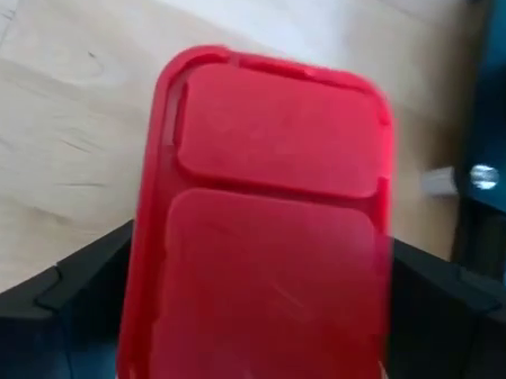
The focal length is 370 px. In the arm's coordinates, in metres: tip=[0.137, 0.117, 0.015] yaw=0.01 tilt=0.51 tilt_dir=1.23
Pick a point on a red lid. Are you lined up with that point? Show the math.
Red lid: pixel (255, 304)
Spot straight below the gripper: (248, 237)
Error right in the picture: about -0.011 m
Error up in the picture: about -0.010 m
Picture right, in the arm's axes = (cos(yaw), sin(yaw)) = (cos(0.01), sin(0.01)) = (1.000, 0.010)
Picture up, in the arm's axes = (-sin(yaw), cos(yaw)) = (-0.010, 1.000)
Move = error right * picture right + error up * picture up = -0.011 * (1.000, 0.010) + (-0.010) * (-0.010, 1.000) = (-0.011, -0.010) m
Goal = tip + move = (0.137, 0.117) + (-0.011, -0.010) = (0.126, 0.107) m
Distance to move = sqrt((-0.011)^2 + (-0.010)^2) = 0.015 m
Lined up (within 0.02 m)? 0.015 < 0.02, so yes
